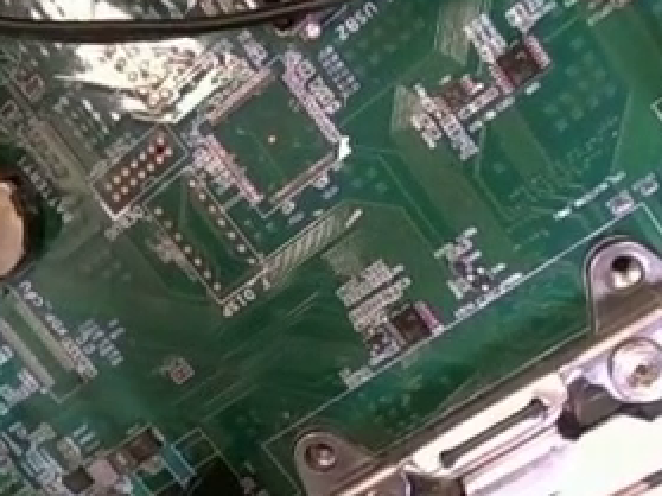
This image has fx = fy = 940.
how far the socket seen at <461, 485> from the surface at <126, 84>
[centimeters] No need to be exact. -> Approximately 8 centimeters
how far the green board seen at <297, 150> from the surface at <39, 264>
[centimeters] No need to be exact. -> Approximately 5 centimeters
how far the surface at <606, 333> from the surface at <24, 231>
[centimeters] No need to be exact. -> Approximately 9 centimeters
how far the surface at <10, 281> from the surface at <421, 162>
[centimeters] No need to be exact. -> Approximately 7 centimeters
